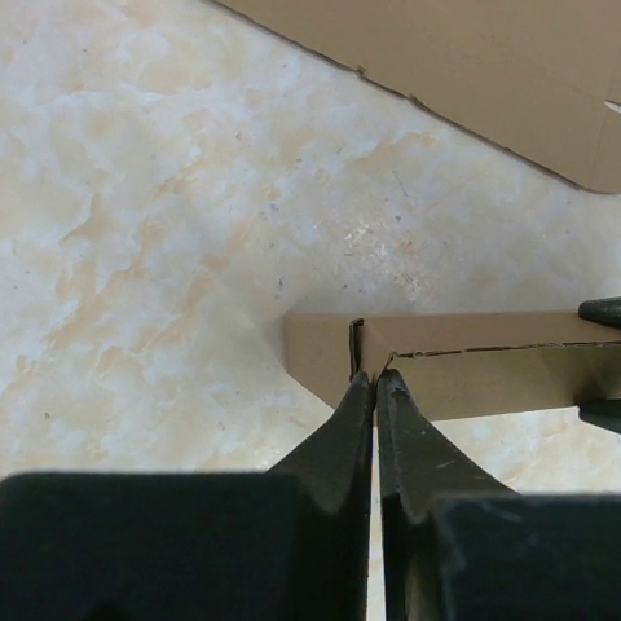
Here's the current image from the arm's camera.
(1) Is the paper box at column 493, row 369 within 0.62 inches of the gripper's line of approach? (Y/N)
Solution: N
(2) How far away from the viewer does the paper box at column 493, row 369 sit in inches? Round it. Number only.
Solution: 6
